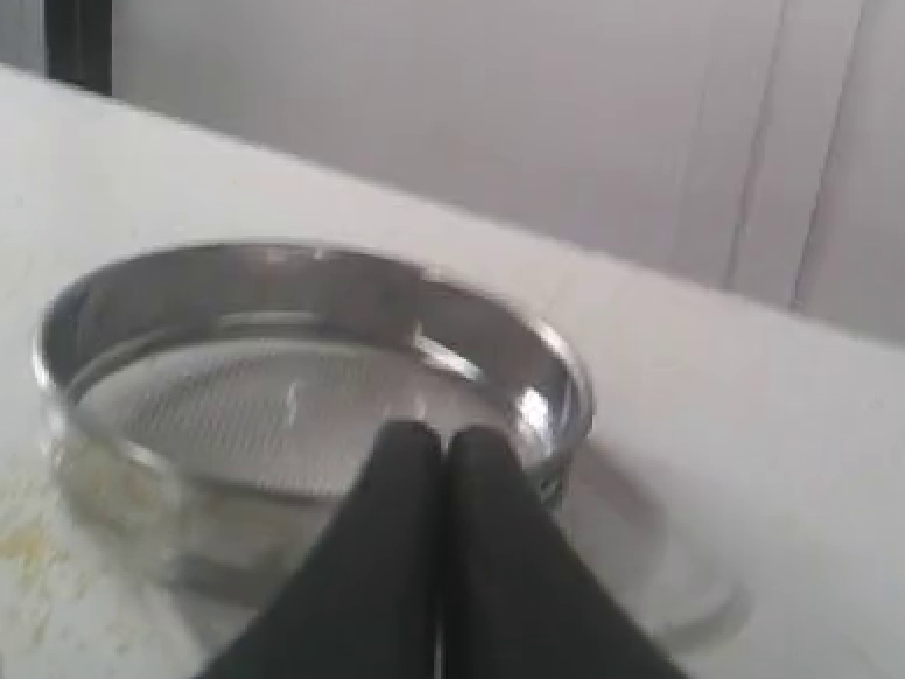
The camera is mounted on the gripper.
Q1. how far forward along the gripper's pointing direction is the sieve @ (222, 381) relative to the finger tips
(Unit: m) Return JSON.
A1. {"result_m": 0.344}

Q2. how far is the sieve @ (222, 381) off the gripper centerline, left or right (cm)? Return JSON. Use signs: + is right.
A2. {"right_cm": -9.3}

